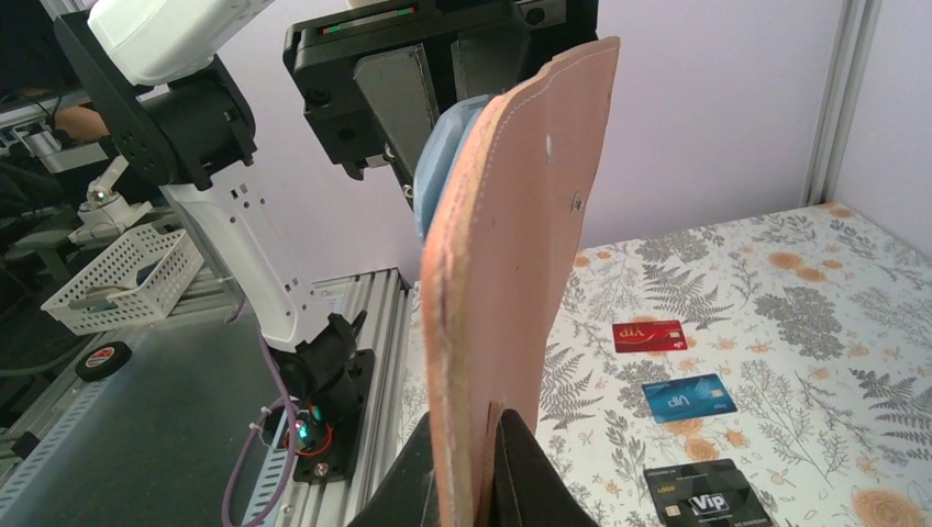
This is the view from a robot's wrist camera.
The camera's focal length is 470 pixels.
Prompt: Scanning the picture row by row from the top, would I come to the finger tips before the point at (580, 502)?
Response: yes

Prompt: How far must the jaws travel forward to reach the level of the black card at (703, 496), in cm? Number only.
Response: 23.2

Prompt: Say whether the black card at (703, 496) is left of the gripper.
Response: no

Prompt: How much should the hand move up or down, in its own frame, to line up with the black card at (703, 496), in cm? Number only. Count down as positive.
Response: 30.3

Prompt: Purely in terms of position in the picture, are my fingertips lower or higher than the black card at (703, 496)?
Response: higher

